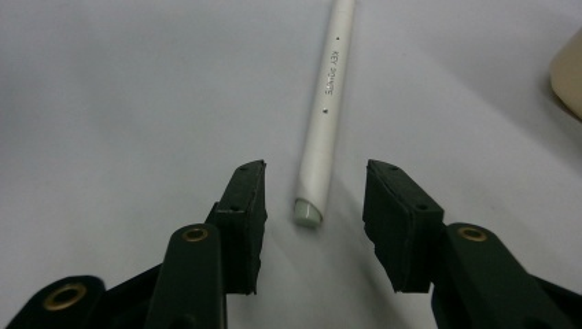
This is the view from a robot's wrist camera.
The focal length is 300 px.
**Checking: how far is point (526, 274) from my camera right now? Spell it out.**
five centimetres

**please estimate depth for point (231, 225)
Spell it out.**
seven centimetres

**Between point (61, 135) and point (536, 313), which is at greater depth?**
point (61, 135)

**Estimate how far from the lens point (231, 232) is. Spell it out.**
seven centimetres

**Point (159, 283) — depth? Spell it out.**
five centimetres

